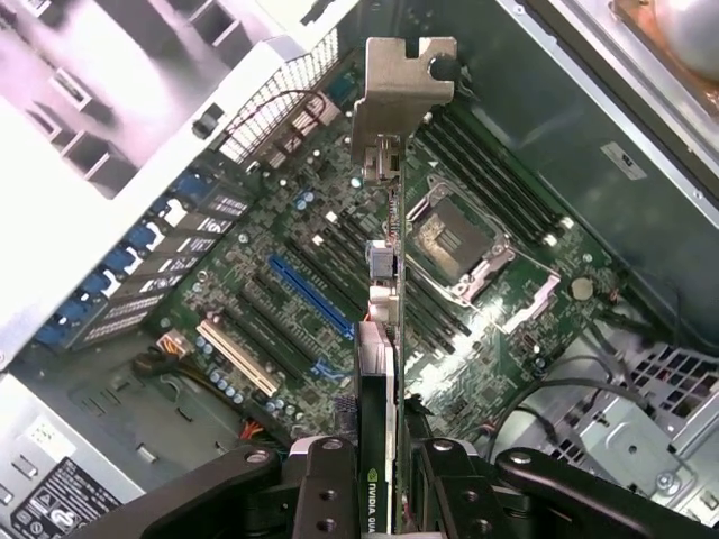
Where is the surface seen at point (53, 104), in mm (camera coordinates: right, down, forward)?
(-266, -148, 381)

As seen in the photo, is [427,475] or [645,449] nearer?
[427,475]

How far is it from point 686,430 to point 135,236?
1.299 ft

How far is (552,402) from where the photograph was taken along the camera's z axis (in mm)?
406

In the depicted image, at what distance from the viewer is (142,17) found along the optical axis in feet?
1.126

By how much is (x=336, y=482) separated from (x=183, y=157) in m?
0.195

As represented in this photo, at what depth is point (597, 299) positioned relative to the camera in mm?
389

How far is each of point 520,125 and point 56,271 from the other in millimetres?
322

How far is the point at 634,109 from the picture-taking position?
231 mm

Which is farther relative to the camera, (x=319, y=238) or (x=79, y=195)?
(x=79, y=195)

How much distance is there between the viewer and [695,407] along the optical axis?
320 millimetres

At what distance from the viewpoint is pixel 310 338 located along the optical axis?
387 millimetres

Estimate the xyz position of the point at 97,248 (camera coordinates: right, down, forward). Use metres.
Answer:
(-0.138, -0.014, 0.231)

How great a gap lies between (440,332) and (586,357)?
12.1 cm

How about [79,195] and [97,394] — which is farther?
[79,195]

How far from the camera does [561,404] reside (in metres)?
0.407

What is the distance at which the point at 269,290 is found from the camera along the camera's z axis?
1.232 feet

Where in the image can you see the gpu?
(381, 298)
